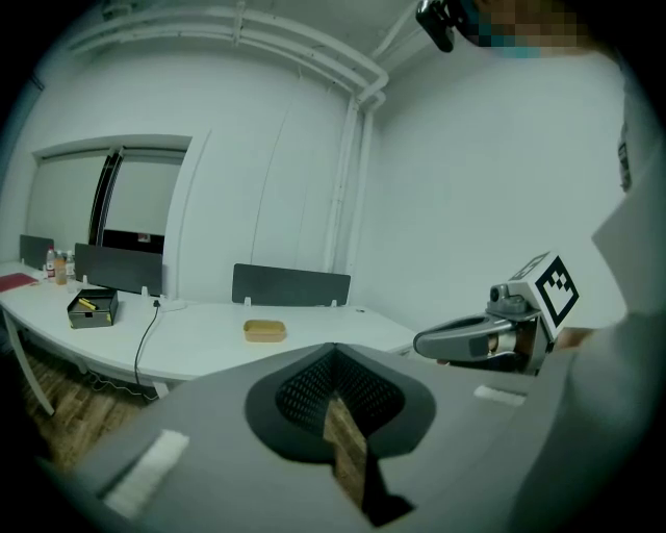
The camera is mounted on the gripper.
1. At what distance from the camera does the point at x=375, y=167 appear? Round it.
131 cm.
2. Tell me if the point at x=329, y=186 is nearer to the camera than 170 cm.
Yep.
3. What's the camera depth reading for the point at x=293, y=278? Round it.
98 cm.
